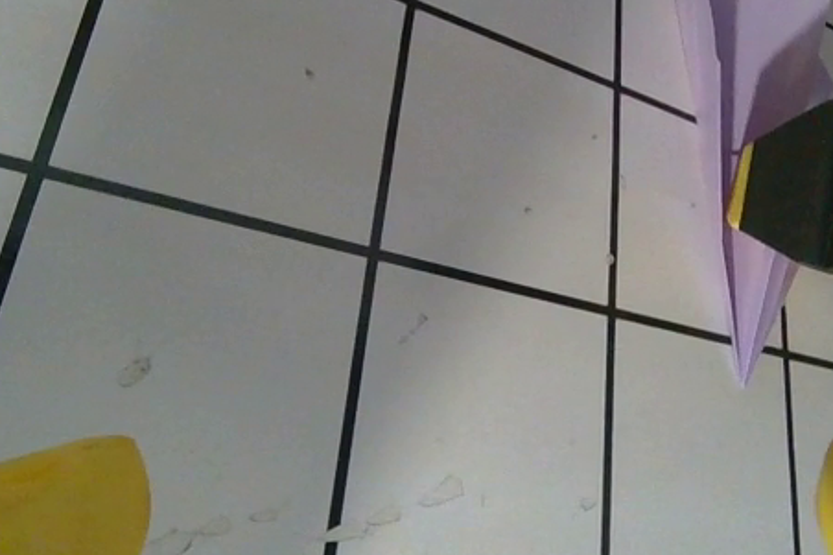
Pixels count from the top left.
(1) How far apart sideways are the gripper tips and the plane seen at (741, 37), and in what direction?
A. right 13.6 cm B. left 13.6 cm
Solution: A
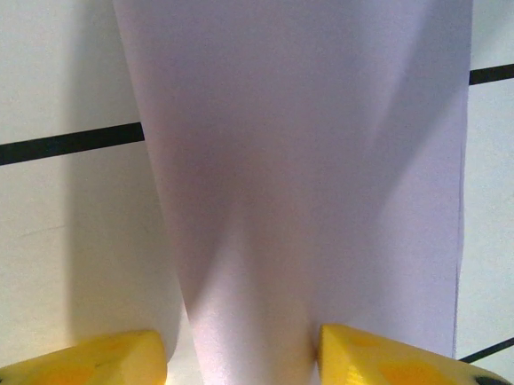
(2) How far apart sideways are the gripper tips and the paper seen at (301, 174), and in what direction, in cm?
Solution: Right 1.6 cm.
